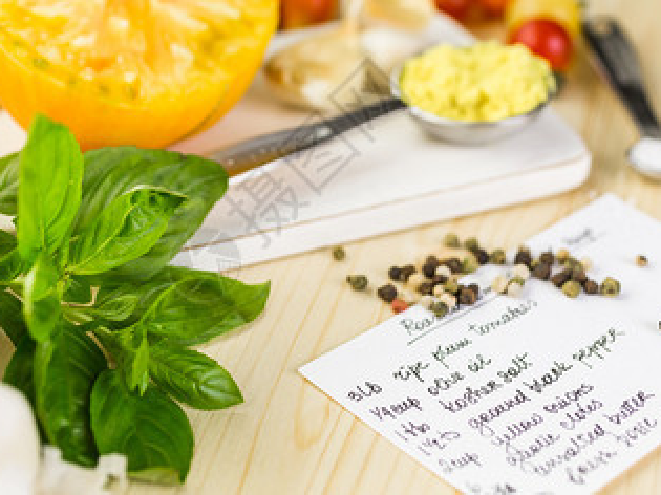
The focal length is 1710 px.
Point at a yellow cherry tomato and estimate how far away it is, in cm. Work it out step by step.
Position in the image: (544, 7)
Opposite edges: (506, 5), (580, 11)
Apparent span = √((580 − 506)² + (11 − 5)²) = 74 px
True span ≈ 2.9 cm
Distance = focal length × true span ÷ apparent span = 1710 × 2.9 ÷ 74 = 67.0 cm
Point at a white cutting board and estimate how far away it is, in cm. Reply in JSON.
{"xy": [351, 175], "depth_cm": 58.9}
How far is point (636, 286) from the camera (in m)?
0.55
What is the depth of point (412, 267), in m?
0.55
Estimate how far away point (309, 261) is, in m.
0.56
